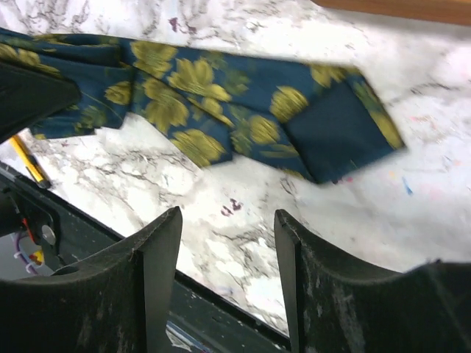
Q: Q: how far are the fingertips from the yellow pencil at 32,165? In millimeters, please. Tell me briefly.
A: Something like 323 mm.
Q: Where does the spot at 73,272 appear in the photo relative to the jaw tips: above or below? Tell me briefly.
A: The spot at 73,272 appears below the jaw tips in the photo.
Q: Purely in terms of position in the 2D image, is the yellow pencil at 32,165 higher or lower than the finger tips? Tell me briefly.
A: The yellow pencil at 32,165 is higher in the 2D image.
